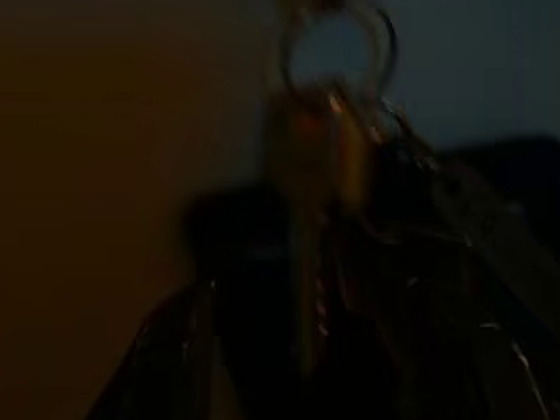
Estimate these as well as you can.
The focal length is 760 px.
Quick one: the surface at (325, 131) nearer the lens than the surface at (475, 335)? (Y/N)
N
If I'm looking through this camera, how far away is the keys at pixel (338, 189), in centimeters?
11.4
For this image, determine the depth of the surface at (519, 256). Give it in centimeters.
11.1
Estimate the distance between the camera and the surface at (196, 28). Give it in centimeters.
11.7
Based on this photo, what's the distance between the surface at (325, 131) and the keys at pixel (338, 189), in centimeters?
0.9
Can you tell how far the surface at (394, 103) is from the camera, in centimeters?
12.4
the surface at (374, 167) further than 9 centimetres from cam
(Y/N)
Y
Depth to the surface at (286, 161), please. Give it in centimeters.
12.3
